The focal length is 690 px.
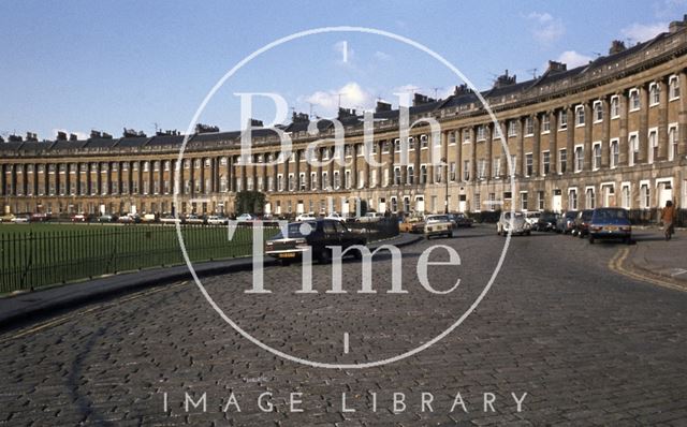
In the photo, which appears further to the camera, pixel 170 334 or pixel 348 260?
pixel 348 260

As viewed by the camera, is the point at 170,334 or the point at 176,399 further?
the point at 170,334

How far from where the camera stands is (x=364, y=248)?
30.1 m

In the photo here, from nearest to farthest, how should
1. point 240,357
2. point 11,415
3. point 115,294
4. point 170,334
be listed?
1. point 11,415
2. point 240,357
3. point 170,334
4. point 115,294

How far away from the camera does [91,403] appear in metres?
6.89

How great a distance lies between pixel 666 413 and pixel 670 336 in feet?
13.7

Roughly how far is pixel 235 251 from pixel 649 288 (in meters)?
19.9

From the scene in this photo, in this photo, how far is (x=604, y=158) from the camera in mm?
64312

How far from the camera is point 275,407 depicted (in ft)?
22.1

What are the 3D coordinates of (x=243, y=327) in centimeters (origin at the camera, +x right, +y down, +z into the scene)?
(-164, 187, 1137)

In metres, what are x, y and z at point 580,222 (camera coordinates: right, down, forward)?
(14.21, 0.55, 41.72)

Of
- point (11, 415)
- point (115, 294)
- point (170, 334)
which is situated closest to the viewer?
point (11, 415)

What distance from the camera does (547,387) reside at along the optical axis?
24.0ft

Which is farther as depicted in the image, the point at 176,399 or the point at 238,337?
the point at 238,337

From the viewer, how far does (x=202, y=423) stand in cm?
627

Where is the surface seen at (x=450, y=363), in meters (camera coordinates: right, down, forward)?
(1.30, 1.83, 8.48)

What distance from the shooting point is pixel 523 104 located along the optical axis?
7838 centimetres

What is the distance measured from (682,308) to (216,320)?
28.4ft

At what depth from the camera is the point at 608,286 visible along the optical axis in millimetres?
16797

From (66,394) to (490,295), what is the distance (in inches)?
390

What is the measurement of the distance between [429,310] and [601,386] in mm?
5722

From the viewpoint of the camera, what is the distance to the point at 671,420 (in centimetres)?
620

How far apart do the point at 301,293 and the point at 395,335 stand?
20.1ft
